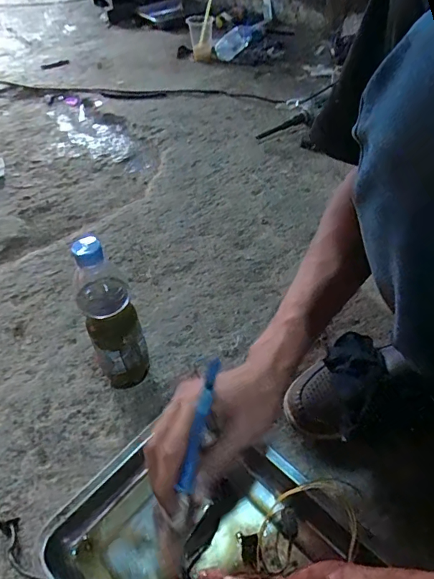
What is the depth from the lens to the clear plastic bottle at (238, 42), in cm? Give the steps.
Edges: (218, 60), (262, 21)
True span parallel to the image plane ≈ 20.0 cm
Apparent span = sqrt((262 - 218)^2 + (60 - 21)^2) = 59 px
Focal length ≈ 430 px
Distance = focal length * true span / apparent span = 430 * 20.0 / 59 = 145.8 cm
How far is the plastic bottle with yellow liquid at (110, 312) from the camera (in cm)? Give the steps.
Edges: (81, 237), (136, 385)
True span parallel to the image plane ≈ 20.6 cm
Apparent span = sqrt((136 - 81)^2 + (385 - 237)^2) = 158 px
Distance = focal length * true span / apparent span = 430 * 20.6 / 158 = 56.1 cm
